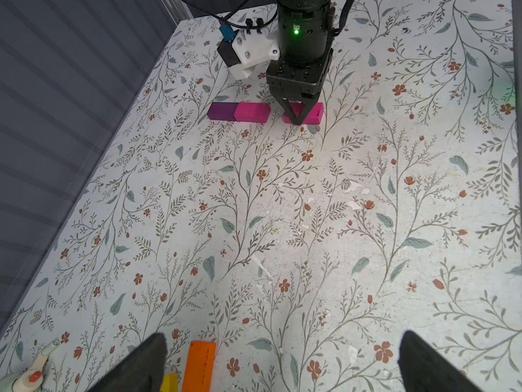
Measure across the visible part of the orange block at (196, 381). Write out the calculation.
Actual size ≈ 3.1 cm
Edges: (183, 379), (210, 384)
Apparent size = sqrt((210 - 183)^2 + (384 - 379)^2) = 27 px
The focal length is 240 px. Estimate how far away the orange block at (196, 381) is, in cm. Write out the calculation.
Distance from the camera = focal length * actual size / apparent size = 240 * 3.1 / 27 = 27.6 cm
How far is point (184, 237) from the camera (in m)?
0.366
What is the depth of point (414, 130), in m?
0.318
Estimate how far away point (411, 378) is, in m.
0.086
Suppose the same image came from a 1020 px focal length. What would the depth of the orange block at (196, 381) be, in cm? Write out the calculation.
Distance from the camera = focal length * actual size / apparent size = 1020 * 3.1 / 27 = 117.1 cm
